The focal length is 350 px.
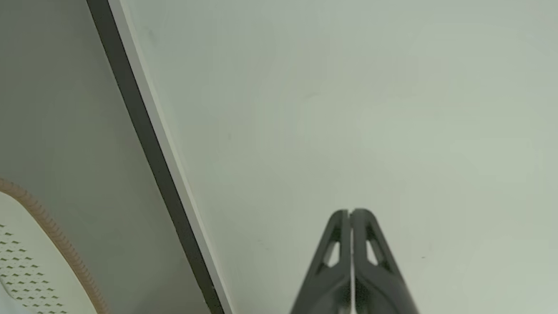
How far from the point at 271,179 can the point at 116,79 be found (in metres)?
0.354

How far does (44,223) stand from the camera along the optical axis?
40.6cm

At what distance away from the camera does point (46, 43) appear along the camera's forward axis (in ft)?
2.010

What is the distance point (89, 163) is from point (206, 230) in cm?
30.8

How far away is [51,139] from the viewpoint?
60.4 cm

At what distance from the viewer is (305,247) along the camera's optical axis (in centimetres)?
83.3

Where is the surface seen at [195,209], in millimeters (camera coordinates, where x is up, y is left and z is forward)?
(-125, 190, 849)

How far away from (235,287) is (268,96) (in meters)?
0.541

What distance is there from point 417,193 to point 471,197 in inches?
4.60

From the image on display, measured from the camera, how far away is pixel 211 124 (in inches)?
29.43

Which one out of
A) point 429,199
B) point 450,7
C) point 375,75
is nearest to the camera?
point 450,7

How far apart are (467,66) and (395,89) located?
0.130 m

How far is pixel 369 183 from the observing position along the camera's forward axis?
2.363 feet

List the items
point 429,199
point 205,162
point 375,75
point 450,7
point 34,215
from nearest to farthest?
point 34,215
point 450,7
point 375,75
point 429,199
point 205,162

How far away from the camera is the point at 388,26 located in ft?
1.930

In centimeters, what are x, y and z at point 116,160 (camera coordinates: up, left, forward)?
(-0.9, 30.8, 73.3)

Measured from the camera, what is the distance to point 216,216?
2.790 feet

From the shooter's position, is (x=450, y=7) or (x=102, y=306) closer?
(x=102, y=306)

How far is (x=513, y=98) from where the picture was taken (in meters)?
0.579

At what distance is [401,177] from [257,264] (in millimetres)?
435

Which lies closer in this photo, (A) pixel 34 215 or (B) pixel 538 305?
(A) pixel 34 215

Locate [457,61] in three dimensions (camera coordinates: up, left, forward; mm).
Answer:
(169, -311, 580)

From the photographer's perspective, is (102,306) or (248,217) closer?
(102,306)
